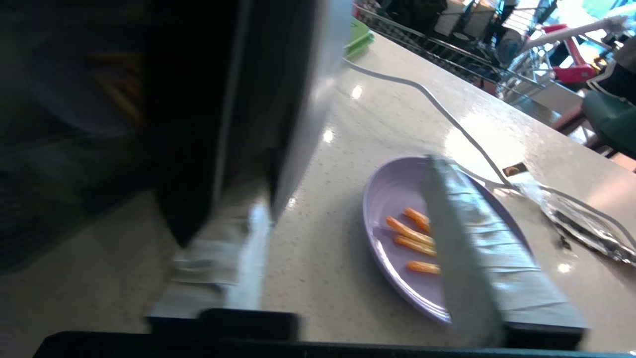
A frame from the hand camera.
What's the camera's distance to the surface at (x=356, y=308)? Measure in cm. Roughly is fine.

27 centimetres

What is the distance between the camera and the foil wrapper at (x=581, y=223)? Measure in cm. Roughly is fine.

43 centimetres

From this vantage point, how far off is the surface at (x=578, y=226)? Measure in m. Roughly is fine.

0.43 metres

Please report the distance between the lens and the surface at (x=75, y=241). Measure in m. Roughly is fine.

0.23 metres

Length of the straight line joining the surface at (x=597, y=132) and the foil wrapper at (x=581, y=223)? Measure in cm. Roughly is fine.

167 centimetres

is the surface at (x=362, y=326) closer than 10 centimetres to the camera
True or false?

false

